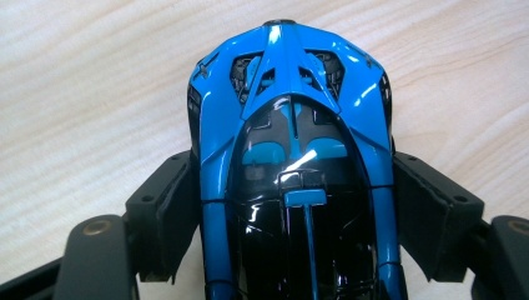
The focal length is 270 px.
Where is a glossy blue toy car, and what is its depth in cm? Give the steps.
Position in the image: (288, 91)
Endpoints: (200, 169), (391, 155)
Span in the image = sqrt((391 - 200)^2 + (169 - 155)^2) = 192 px
True span ≈ 5.7 cm
Depth = focal length * true span / span in the image = 270 * 5.7 / 192 = 8.0 cm
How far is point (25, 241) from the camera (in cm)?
10.8
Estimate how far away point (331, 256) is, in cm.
7.4
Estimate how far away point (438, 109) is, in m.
0.128
